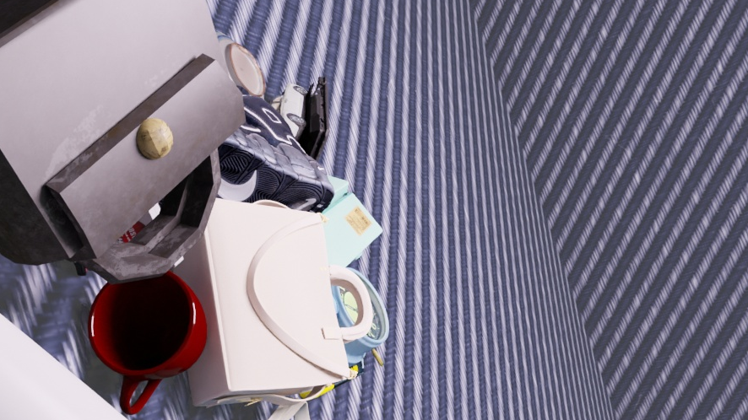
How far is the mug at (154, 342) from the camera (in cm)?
62.4
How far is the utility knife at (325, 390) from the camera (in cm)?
92.2
